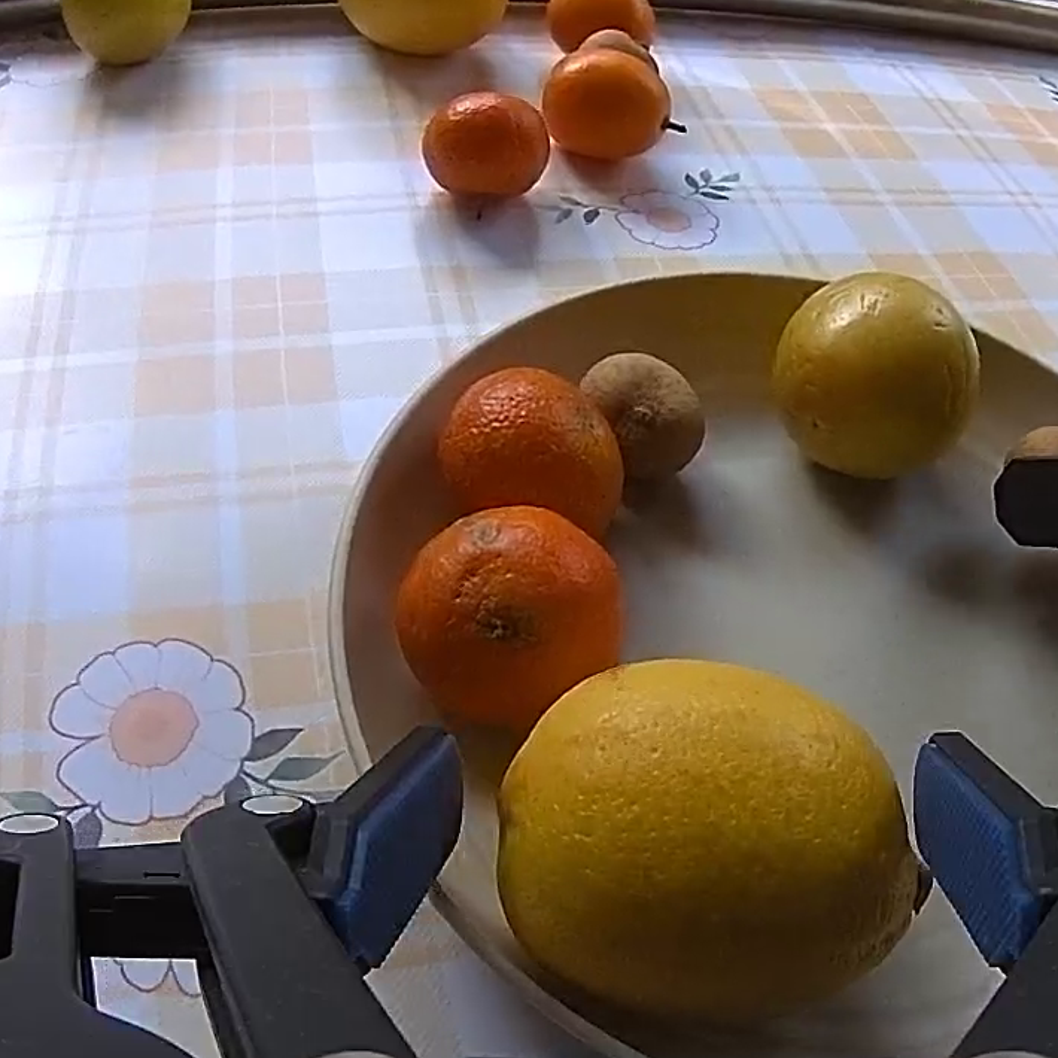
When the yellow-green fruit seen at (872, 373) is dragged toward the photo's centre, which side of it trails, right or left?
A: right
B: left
A
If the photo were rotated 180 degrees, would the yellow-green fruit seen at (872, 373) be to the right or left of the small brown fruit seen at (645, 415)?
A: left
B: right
A
